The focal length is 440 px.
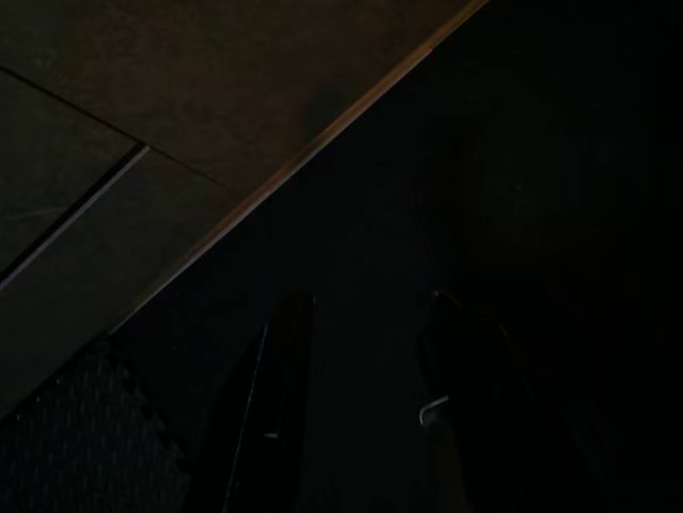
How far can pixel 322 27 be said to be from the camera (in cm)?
45.7

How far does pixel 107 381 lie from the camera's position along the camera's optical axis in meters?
0.78

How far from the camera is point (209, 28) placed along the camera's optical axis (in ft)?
1.19

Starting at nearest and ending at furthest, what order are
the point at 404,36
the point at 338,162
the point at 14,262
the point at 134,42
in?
1. the point at 134,42
2. the point at 14,262
3. the point at 404,36
4. the point at 338,162

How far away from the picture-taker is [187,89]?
401 millimetres

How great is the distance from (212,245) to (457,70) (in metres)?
0.51

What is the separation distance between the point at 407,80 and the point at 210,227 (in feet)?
1.32

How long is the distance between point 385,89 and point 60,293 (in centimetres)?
55.7

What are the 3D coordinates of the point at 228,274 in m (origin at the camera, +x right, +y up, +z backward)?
(-0.201, -0.041, -0.756)

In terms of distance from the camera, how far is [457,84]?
2.344 feet

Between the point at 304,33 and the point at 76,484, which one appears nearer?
the point at 304,33

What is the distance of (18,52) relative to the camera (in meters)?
0.28

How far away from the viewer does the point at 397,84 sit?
0.73 meters

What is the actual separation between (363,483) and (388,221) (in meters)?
0.42

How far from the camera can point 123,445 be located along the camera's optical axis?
757mm

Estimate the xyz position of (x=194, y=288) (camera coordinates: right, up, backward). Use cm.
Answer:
(-26.4, -6.7, -76.6)

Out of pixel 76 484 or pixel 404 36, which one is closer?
pixel 404 36

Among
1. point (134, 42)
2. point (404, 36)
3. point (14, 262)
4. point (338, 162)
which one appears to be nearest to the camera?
point (134, 42)

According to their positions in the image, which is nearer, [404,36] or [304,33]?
[304,33]

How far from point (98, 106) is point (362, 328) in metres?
0.48

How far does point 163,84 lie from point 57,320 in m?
0.38

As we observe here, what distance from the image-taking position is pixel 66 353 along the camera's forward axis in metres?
0.67

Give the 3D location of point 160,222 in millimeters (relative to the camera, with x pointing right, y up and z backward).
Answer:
(-236, 35, -556)
